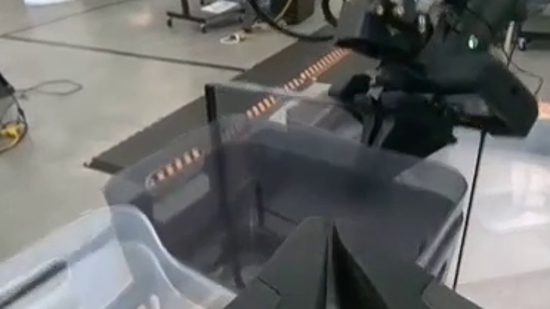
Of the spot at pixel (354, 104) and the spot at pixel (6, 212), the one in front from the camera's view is the spot at pixel (354, 104).
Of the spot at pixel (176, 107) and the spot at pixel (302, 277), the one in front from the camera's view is the spot at pixel (302, 277).
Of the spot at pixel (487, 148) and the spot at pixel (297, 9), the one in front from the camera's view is the spot at pixel (487, 148).
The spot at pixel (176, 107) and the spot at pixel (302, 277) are 114.7 inches apart.
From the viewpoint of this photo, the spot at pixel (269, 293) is 2.7 inches away.
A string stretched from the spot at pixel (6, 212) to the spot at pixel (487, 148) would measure 80.7 inches.
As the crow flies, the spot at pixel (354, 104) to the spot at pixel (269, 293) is 12.1 inches.
